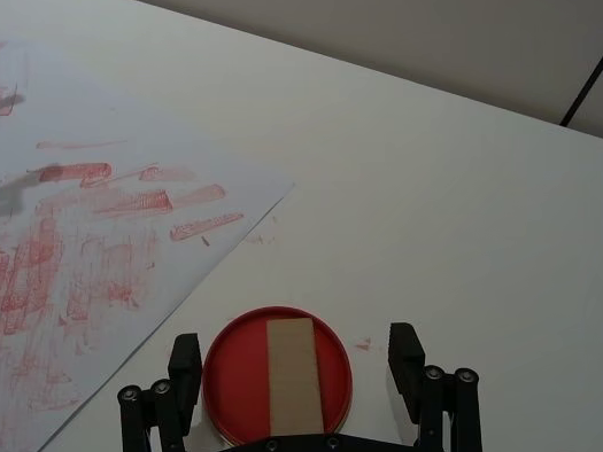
pixel <1, 38> z distance from camera:
34 cm.
depth reading for the stamp located at <295, 378>:
18 cm.
estimated depth of pixel <180, 221>:
26 cm.
proximity winner pixel <259, 256> vs pixel <22, 363>:
Pixel <22, 363>.
viewer distance to pixel <489, 99>:
36 cm.
